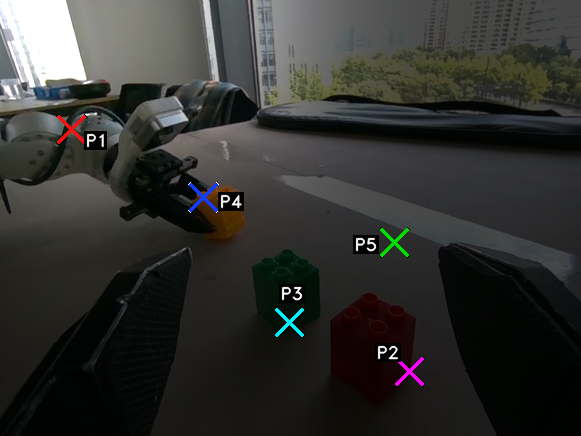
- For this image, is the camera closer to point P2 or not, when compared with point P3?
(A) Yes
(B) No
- (A) Yes
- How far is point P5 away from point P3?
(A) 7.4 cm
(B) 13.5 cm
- (B) 13.5 cm
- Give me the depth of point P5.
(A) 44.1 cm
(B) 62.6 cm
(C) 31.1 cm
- (C) 31.1 cm
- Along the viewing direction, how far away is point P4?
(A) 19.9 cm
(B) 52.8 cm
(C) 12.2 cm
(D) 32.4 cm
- (D) 32.4 cm
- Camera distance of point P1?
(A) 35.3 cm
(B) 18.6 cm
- (A) 35.3 cm
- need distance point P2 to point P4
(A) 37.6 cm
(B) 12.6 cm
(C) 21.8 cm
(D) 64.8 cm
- (C) 21.8 cm
